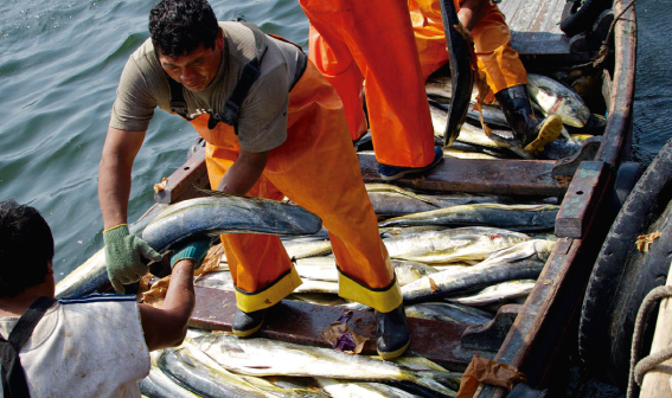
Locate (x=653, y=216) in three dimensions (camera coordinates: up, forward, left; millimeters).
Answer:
(-91, 3228, -1656)

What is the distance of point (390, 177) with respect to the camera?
472 centimetres

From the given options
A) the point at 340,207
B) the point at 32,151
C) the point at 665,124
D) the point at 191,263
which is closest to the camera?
the point at 191,263

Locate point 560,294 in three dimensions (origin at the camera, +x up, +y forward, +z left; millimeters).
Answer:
(-500, 3213, -1171)

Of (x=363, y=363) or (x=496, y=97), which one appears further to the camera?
(x=496, y=97)

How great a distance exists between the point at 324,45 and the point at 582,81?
2.93 m

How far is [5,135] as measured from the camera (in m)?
8.31

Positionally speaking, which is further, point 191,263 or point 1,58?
point 1,58

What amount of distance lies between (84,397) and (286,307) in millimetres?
2045

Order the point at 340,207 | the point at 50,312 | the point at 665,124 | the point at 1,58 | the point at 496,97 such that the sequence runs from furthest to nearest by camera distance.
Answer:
1. the point at 1,58
2. the point at 665,124
3. the point at 496,97
4. the point at 340,207
5. the point at 50,312

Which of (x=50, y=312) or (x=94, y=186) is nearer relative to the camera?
(x=50, y=312)

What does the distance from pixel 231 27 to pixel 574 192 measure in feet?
7.17

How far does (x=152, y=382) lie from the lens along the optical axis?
358 cm

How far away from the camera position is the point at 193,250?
8.36 ft

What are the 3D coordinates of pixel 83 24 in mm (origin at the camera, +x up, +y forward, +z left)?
(3214, 11112, 4643)

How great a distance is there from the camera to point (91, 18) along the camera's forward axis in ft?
37.0

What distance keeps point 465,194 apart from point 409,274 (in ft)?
3.36

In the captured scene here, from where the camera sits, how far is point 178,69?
2513 mm

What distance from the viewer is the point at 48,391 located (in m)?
1.80

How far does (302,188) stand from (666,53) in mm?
6877

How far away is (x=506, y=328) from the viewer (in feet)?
10.5

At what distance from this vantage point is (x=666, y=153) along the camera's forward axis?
3394 mm

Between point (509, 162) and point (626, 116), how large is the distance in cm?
89
